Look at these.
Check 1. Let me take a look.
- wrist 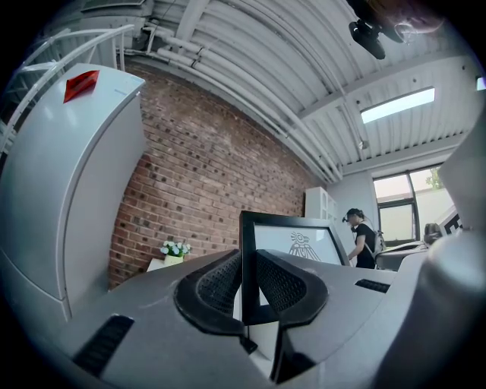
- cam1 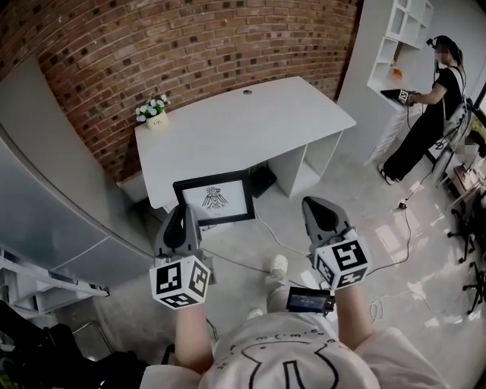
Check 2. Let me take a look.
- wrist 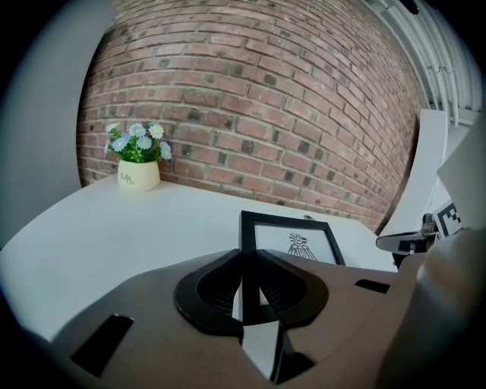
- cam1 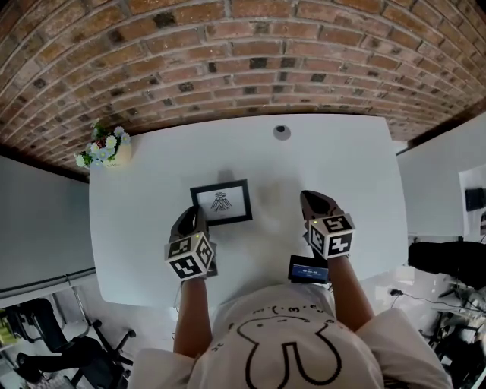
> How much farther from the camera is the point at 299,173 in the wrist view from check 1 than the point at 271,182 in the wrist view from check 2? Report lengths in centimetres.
142.5cm.
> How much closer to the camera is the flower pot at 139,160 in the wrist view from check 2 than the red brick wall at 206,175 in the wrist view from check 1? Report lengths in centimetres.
74.4cm.
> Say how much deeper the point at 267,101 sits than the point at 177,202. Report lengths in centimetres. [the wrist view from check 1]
Roughly 43.2cm.
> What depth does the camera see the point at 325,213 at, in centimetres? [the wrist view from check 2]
Roughly 49.9cm.
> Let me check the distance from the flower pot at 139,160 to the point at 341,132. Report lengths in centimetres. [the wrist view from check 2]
Roughly 67.5cm.
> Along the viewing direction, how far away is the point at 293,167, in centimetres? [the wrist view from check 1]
Roughly 173.6cm.
